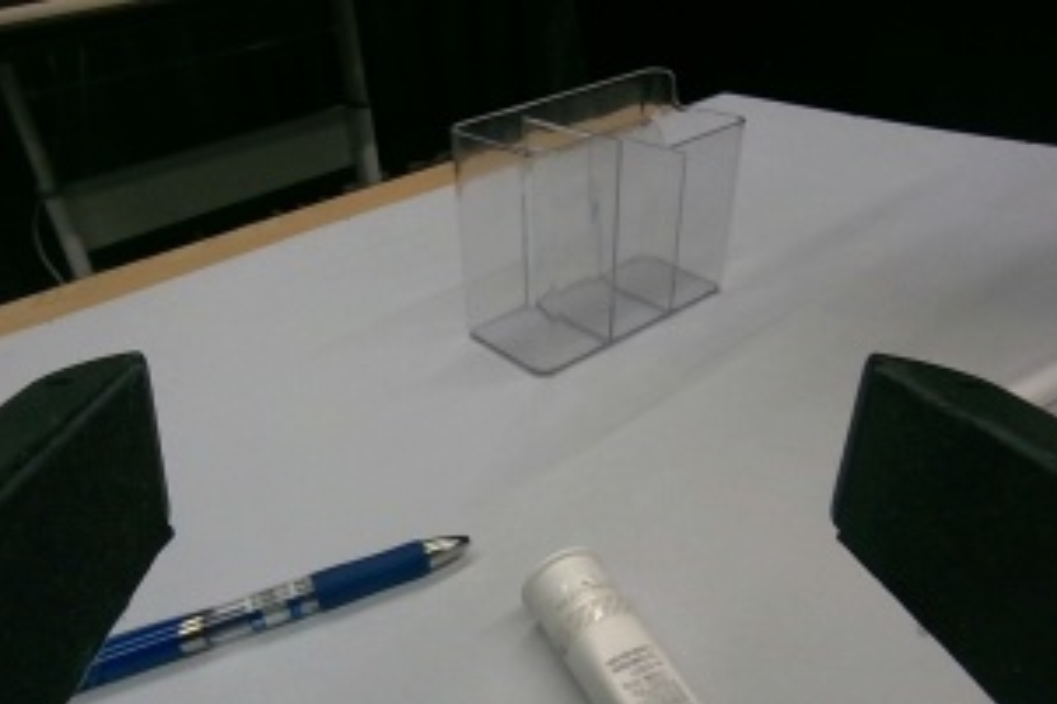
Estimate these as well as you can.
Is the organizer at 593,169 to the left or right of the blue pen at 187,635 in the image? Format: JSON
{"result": "right"}
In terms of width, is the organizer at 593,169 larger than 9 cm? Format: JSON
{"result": true}
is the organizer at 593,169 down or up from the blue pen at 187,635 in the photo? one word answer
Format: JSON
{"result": "up"}
